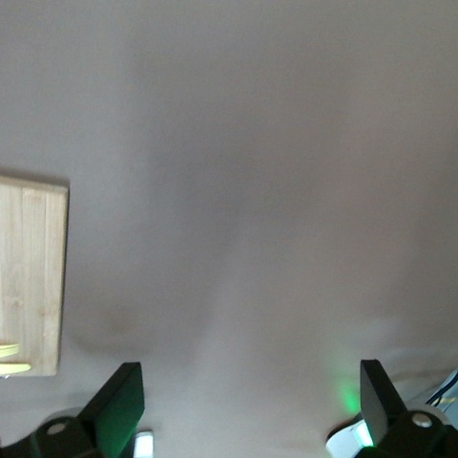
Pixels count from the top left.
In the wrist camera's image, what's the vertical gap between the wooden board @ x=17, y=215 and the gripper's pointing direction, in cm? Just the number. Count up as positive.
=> 4.9
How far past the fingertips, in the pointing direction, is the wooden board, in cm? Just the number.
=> 24.2
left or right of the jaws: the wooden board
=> left
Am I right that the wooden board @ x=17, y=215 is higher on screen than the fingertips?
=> yes
